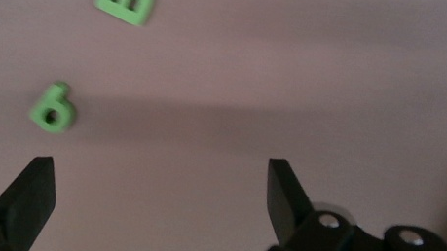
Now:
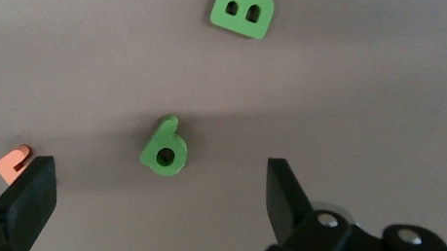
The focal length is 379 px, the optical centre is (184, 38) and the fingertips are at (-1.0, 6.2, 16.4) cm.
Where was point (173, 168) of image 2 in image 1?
[59, 128]
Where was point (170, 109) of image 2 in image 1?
[60, 76]
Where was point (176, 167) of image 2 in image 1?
[62, 127]
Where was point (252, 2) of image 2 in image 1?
out of view
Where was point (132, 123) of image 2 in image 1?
[27, 84]
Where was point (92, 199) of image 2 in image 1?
out of view
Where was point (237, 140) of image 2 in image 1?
[115, 111]
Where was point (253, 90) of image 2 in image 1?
[131, 70]
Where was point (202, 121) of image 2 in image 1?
[86, 91]
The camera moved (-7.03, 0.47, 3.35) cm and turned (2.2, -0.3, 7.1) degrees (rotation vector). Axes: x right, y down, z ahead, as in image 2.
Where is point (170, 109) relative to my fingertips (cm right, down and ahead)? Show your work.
Match in image 1: (60, 76)
Lens distortion: small
Without the rotation = (60, 76) rotated by (-2.2, 0.3, -7.1) degrees = (68, 106)
Parallax in x = 68 - 170 = -102 px
Pixels from centre = 68 - 184 = -116 px
Depth = (focal length * move right - pixels from centre * move ahead) / parallax = (379 * (-7.03) - (-116) * 3.35) / (-102) = (-2664.37 - (-388.6)) / (-102) = -2275.77 / (-102) = 22.3 cm
Right of the camera = (x - centre x) * depth / focal length = (170 - 184) * 22.3 / 379 = -0.8 cm
Down from the camera = (y - centre y) * depth / focal length = (109 - 38) * 22.3 / 379 = 4.2 cm
From the fingertips = (right, down, depth) - fingertips = (-0.8, 4.2, 22.3) - (-1.0, 6.2, 16.4) = (0.2, -2.0, 5.9) cm
Would closing now pinch that exact spot? no
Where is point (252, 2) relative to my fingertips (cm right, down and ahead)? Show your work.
Match in image 1: out of view, so can't triangulate
Estimated depth ≈ 20.2 cm
Right of the camera = (x - centre x) * depth / focal length = (252 - 184) * 20.2 / 379 = 3.6 cm
Down from the camera = (y - centre y) * depth / focal length = (2 - 38) * 20.2 / 379 = -1.9 cm
From the fingertips = (right, down, depth) - fingertips = (3.6, -1.9, 20.2) - (-1.0, 6.2, 16.4) = (4.6, -8.1, 3.8) cm
Would closing now pinch that exact spot? no
